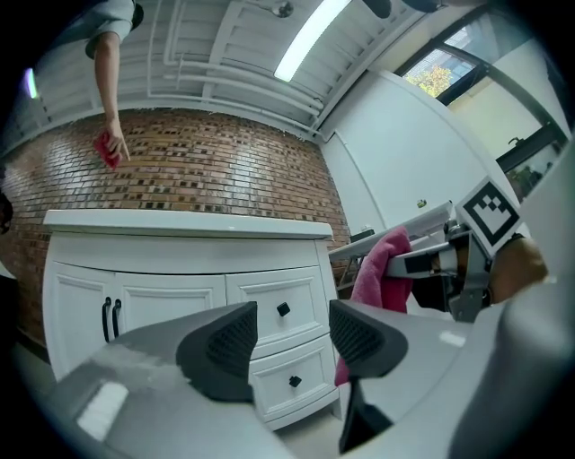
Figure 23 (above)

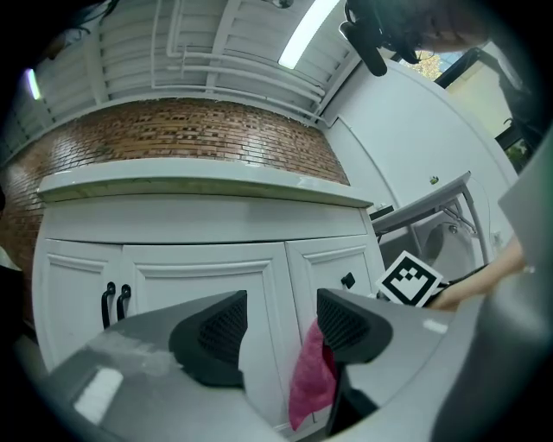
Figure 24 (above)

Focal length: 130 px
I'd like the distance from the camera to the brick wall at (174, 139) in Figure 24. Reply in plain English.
About 737 millimetres.
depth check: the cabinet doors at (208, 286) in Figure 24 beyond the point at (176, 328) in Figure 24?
Yes
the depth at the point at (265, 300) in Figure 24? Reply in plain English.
It's 196 millimetres away.
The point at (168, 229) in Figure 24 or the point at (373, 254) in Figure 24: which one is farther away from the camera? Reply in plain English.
The point at (373, 254) in Figure 24, by depth.
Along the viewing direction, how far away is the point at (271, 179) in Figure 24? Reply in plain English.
Maybe 240 millimetres.
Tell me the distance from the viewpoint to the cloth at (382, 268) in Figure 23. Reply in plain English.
It's roughly 148 millimetres from the lens.
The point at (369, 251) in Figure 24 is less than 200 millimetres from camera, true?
No
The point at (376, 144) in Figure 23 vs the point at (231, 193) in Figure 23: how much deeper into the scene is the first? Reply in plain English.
Roughly 175 millimetres.
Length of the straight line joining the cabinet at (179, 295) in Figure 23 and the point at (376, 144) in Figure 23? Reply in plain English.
Just about 1746 millimetres.
